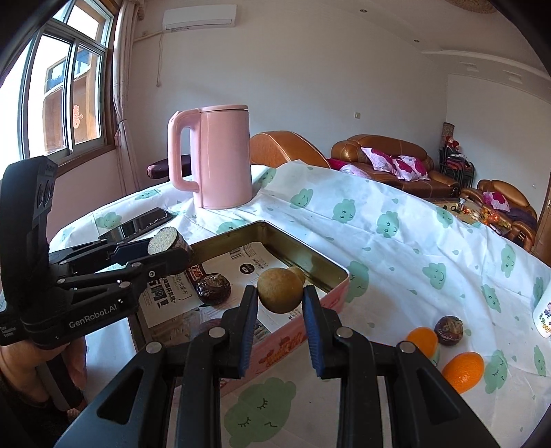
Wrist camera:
1. If you flipped this picture across its horizontal axis, on which side of the round brownish-green fruit at pixel (278, 285) would the orange at pixel (423, 336) be: left or right?
A: left
B: right
B
2. If you scanned the image starting at its left edge, which would you reach last, the round brownish-green fruit at pixel (278, 285) or the orange at pixel (423, 336)?
A: the round brownish-green fruit
B: the orange
B
3. Adding atmospheric haze in post, where far objects fade toward gray, which of the round brownish-green fruit at pixel (278, 285) or the dark round fruit at pixel (213, 288) would fade more toward gray?
A: the dark round fruit
B: the round brownish-green fruit
A
